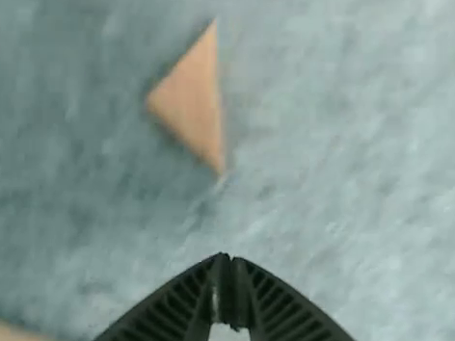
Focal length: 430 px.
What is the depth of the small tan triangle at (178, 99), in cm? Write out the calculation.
True size ≈ 2.6 cm
Endpoints: (146, 102), (220, 97)
Size in the image = √((220 - 146)² + (102 - 97)²) = 74 px
Distance = focal length × true size / size in the image = 430 × 2.6 / 74 = 15.1 cm
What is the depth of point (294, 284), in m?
0.154
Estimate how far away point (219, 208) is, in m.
0.154
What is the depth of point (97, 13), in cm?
15.3
